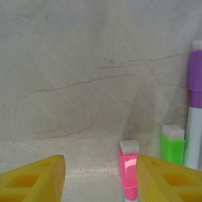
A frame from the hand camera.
[request] Tell me how much farther the gripper must advance to line up with the green cap at (x=172, y=146). No need to be exact. Tell me briefly.
[reply] 12mm ahead.
[request] What vertical correction in the tool frame aligns the tool tip with the pink cap at (x=129, y=168)? No need to be exact. Tell me briefly.
[reply] Should be 13mm down.
[request] To center the green cap at (x=172, y=146) on the gripper's axis, what sideways and vertical motion is required? No need to be exact. Answer in a sentence.
[reply] Adjust 45mm to the right and 2mm up.
